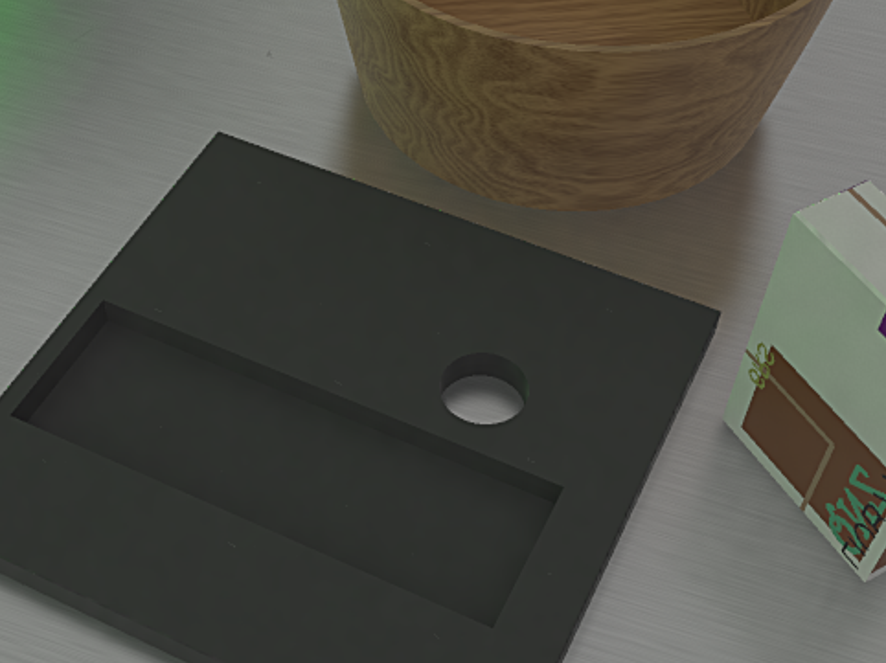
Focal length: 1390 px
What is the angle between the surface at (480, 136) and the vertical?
11°
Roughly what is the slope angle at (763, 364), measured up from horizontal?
90°
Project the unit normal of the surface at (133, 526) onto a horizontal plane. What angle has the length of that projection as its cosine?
90°
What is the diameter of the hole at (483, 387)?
2.5 cm
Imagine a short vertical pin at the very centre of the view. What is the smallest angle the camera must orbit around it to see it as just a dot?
39°
